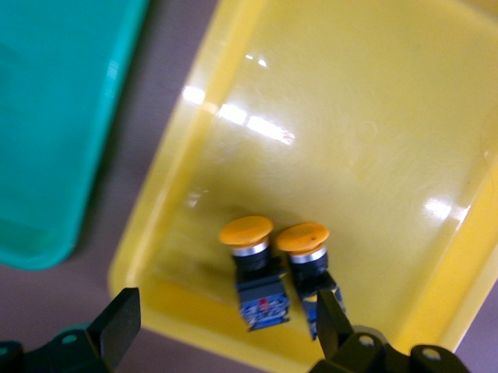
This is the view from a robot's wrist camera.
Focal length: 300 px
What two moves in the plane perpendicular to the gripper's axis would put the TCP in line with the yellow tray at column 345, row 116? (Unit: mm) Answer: Aligning the claw with the yellow tray at column 345, row 116 in the gripper frame takes 82 mm to the right and 106 mm up.
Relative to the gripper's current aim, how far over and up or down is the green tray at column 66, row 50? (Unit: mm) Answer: Correction is 116 mm to the left and 148 mm up.
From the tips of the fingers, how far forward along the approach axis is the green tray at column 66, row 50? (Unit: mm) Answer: 60 mm forward.
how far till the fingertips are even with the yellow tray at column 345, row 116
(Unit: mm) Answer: It's 74 mm.
